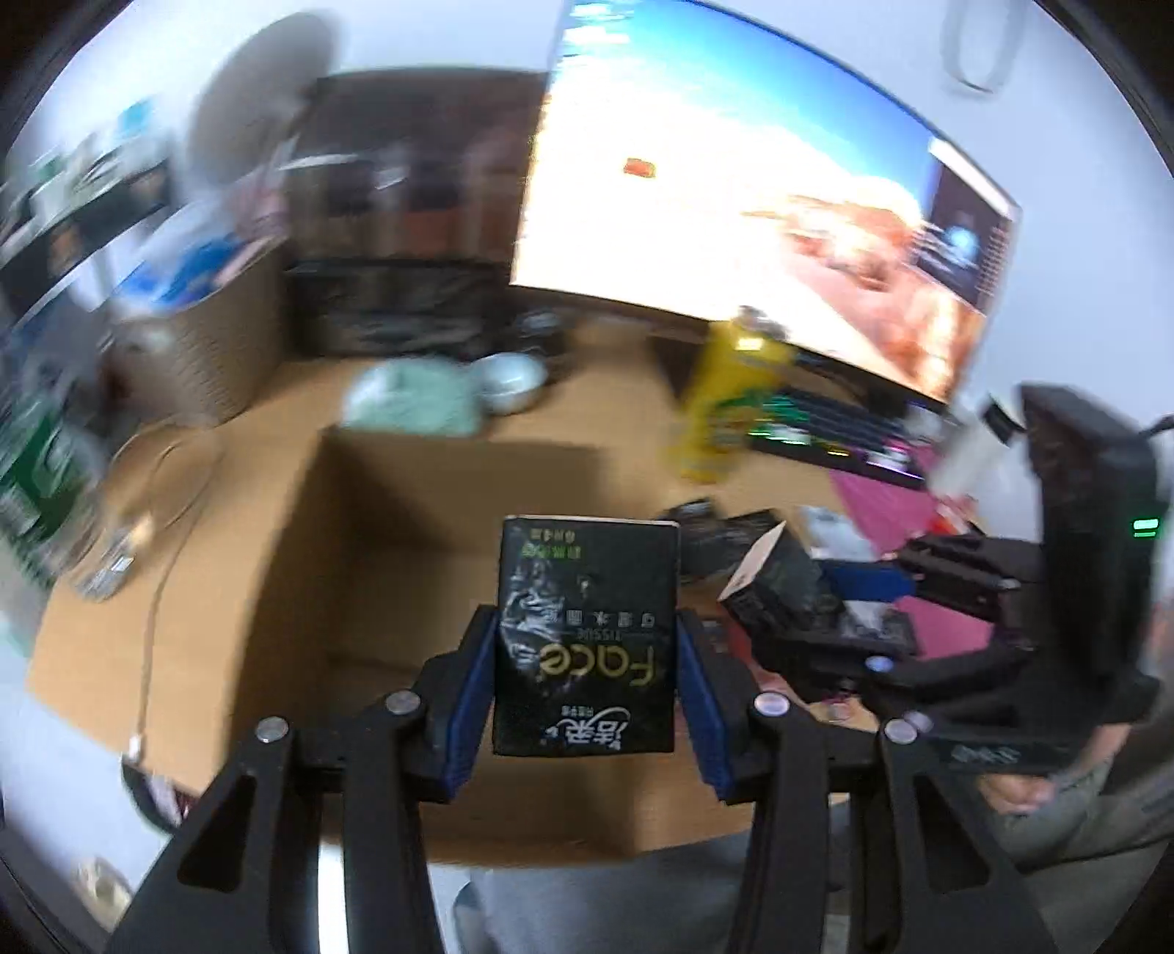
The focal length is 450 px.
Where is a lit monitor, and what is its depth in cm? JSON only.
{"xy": [742, 184], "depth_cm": 29.0}
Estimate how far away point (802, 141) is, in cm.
26.0
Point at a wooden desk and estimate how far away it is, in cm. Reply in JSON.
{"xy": [624, 412], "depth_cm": 45.8}
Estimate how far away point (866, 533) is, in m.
0.418
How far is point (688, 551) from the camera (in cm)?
31.0
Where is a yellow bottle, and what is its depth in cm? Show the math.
Pixel: (723, 401)
Edges: (691, 380), (763, 417)
Apparent size = sqrt((763 - 691)^2 + (417 - 380)^2) = 81 px
True size: about 6.6 cm
Depth = focal length * true size / apparent size = 450 * 6.6 / 81 = 36.7 cm
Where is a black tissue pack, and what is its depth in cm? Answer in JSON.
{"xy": [585, 635], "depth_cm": 10.5}
